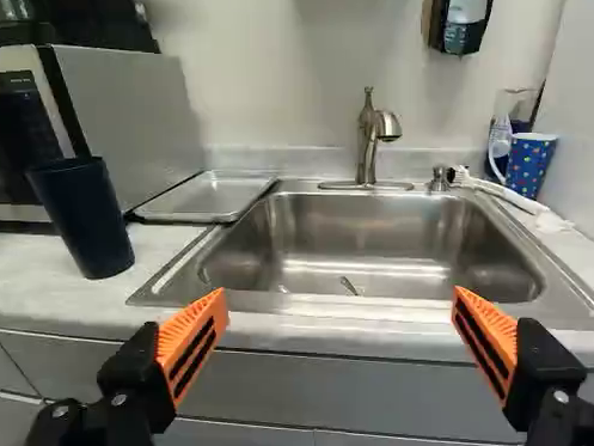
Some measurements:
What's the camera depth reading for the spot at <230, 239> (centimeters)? 58.3 cm.
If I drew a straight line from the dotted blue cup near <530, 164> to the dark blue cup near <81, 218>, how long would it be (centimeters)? 83.1 cm.
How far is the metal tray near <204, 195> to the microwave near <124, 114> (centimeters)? 23.6 cm.
